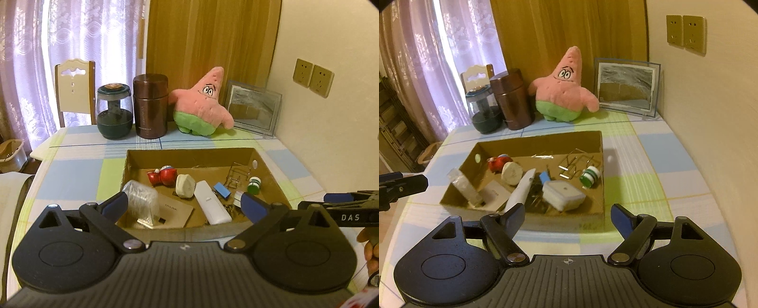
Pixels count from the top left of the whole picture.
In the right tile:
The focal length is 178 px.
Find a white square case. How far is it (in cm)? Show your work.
Position in the image: (564, 195)
Edge pixels: (544, 183), (578, 206)
Span in the image = √((578 - 544)² + (206 - 183)²) = 41 px
Real span ≈ 7.2 cm
Distance = focal length × real span / span in the image = 178 × 7.2 / 41 = 31.3 cm
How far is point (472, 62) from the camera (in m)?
1.166
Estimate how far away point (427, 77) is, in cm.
115.9
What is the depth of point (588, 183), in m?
0.345
